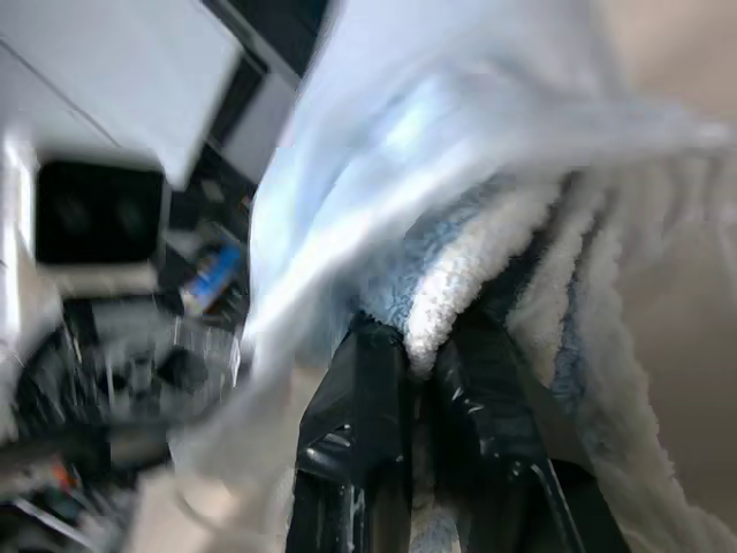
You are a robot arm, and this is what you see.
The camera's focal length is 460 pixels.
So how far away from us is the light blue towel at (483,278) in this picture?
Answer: Around 7.0 cm.
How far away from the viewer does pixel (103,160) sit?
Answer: Around 15.6 cm.
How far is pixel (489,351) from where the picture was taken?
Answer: Around 6.5 cm.
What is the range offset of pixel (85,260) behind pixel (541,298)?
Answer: Around 8.1 cm.
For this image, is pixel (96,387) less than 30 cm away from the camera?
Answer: Yes.
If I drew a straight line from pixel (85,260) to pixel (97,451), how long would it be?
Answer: Around 6.3 cm.
